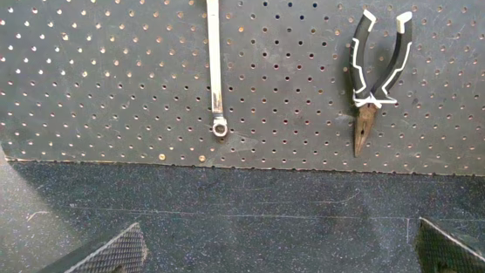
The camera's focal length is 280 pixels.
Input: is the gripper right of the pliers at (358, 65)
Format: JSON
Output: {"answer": false}
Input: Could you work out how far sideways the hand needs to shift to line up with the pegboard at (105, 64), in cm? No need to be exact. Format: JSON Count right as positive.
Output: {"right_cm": -21}
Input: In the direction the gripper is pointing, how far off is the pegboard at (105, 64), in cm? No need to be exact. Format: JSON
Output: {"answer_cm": 24}
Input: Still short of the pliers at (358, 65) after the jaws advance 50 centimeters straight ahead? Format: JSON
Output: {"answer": false}
